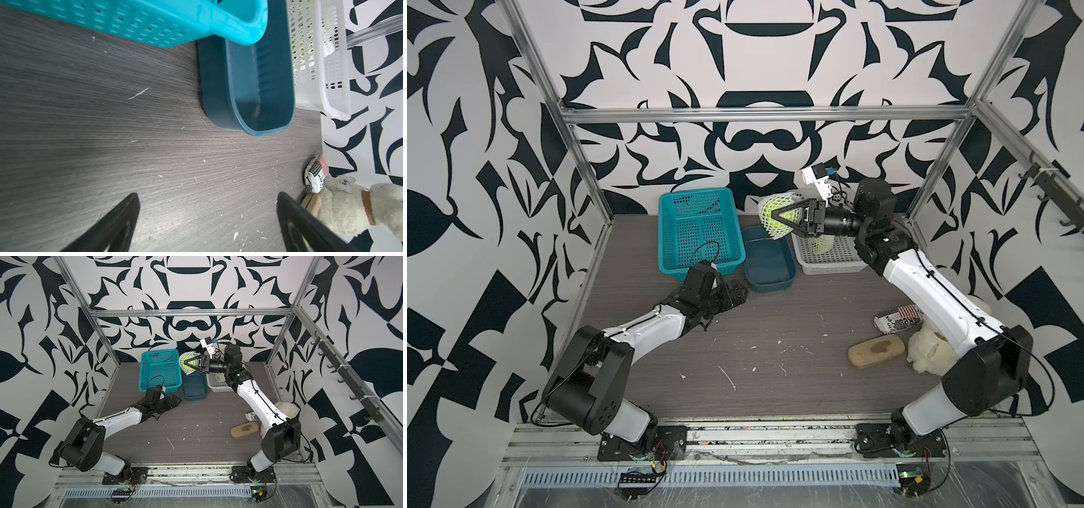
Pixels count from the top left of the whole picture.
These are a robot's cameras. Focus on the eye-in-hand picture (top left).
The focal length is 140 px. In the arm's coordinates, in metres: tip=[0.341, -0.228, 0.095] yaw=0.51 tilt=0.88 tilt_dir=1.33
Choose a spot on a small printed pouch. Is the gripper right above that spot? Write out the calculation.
Small printed pouch: pixel (316, 174)
Where the gripper would land: (160, 178)
Offset right in the picture ≈ 0.437 m
Offset up in the picture ≈ -0.051 m (measured in the arm's xy plane; from this camera angle, the point appears above the landing spot)
Picture right, in the arm's axes = (cos(yaw), sin(yaw)) = (cos(0.51), sin(0.51)) = (0.873, 0.488)
Picture up, in the arm's axes = (-sin(yaw), cos(yaw)) = (-0.488, 0.873)
Move = offset right * picture right + offset up * picture up = 0.437 * (0.873, 0.488) + (-0.051) * (-0.488, 0.873) = (0.406, 0.169) m
Target = tip + move = (0.341, -0.228) + (0.406, 0.169) = (0.747, -0.059) m
Length of the move = sqrt(0.406^2 + 0.169^2) = 0.440 m
Lined up (within 0.02 m)? 0.440 >= 0.02, so no
